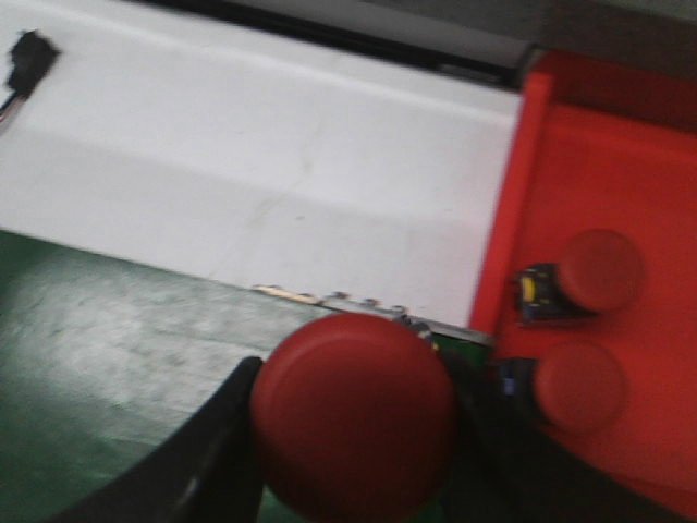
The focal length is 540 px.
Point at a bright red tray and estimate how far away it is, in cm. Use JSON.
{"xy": [603, 157], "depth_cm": 33.3}
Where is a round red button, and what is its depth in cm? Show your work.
Pixel: (354, 394)
Opposite edges: (252, 418), (454, 418)
Size in the image = 454 - 252 = 202 px
True size ≈ 3.5 cm
Distance from the camera = focal length · true size / size in the image = 540 · 3.5 / 202 = 9.4 cm
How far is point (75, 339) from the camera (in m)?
0.233
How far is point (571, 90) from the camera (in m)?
0.331
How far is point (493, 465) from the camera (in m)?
0.073
